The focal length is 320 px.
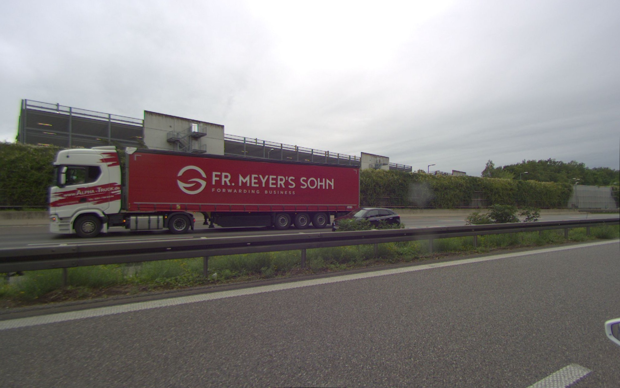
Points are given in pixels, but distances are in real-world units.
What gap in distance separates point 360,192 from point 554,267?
14972 millimetres

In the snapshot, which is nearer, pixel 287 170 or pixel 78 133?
pixel 287 170

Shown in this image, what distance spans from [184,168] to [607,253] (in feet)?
54.0

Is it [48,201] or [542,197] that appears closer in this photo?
[48,201]

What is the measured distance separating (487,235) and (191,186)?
43.7 ft

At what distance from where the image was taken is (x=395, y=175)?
35.8 meters

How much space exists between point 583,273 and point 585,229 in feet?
32.4

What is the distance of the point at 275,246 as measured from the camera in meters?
6.00

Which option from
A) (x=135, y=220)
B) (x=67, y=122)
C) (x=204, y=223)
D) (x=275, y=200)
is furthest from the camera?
(x=67, y=122)

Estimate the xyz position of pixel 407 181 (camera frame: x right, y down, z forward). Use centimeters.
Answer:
(1102, -167, 3678)

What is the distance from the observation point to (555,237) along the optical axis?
11.4 m

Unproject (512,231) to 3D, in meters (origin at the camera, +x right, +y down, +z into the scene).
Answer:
(7.58, 1.26, 12.05)

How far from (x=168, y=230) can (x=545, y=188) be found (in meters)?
56.6

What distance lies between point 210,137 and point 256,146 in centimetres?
1124

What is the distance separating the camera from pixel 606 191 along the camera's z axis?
63.1 meters

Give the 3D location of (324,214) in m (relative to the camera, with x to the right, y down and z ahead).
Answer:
(0.77, 1.10, 20.58)

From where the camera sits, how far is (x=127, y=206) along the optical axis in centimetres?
1482

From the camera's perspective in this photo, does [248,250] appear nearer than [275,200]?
Yes

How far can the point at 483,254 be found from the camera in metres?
8.29

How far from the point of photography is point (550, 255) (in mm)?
8356

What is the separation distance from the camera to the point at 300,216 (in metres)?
19.4

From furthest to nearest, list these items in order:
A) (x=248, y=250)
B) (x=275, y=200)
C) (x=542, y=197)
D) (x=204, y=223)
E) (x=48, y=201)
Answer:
(x=542, y=197), (x=48, y=201), (x=275, y=200), (x=204, y=223), (x=248, y=250)

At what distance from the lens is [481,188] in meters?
43.3
